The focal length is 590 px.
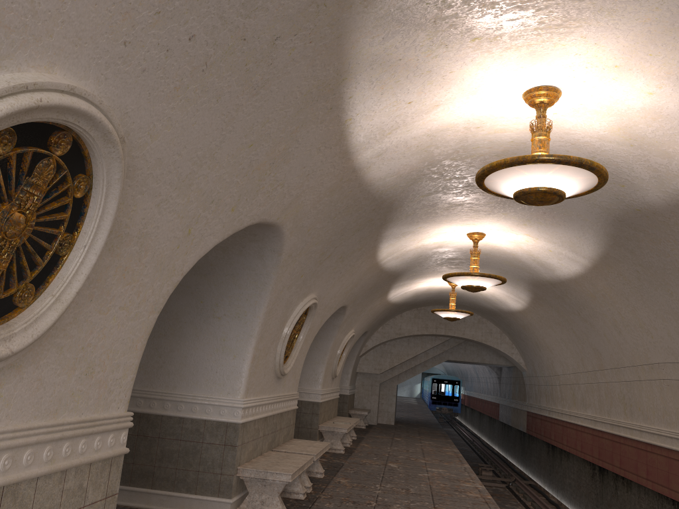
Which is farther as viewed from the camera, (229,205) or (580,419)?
(580,419)

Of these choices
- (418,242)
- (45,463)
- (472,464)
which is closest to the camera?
(45,463)

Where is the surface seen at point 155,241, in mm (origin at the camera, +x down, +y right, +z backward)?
(-78, -1110, -3549)

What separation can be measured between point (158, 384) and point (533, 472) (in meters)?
14.5

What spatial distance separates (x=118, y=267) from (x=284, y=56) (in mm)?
1509

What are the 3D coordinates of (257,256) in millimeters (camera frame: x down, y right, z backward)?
(24, -838, -6020)

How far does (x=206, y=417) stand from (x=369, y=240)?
3.25m

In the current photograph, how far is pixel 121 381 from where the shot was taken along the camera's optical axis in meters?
3.65

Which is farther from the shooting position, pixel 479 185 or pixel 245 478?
pixel 245 478

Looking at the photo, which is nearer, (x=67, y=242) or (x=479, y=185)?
(x=67, y=242)

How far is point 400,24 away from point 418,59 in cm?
51

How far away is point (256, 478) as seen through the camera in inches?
249

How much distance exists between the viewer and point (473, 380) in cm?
3397

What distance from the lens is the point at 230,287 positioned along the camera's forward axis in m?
6.36

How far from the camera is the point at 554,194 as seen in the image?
4.54 metres

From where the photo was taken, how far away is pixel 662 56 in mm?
4075

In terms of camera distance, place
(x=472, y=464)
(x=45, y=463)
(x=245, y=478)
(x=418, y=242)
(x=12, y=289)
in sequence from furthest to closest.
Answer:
(x=472, y=464) > (x=418, y=242) > (x=245, y=478) > (x=45, y=463) > (x=12, y=289)

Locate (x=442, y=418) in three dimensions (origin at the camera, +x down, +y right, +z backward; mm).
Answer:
(11745, 7379, -42085)

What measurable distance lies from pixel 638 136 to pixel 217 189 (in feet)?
12.2

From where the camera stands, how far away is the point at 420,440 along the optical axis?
53.0 feet

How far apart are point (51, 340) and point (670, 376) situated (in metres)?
8.30

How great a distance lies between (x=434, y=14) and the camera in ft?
12.0

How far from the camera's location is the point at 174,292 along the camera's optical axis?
649 centimetres
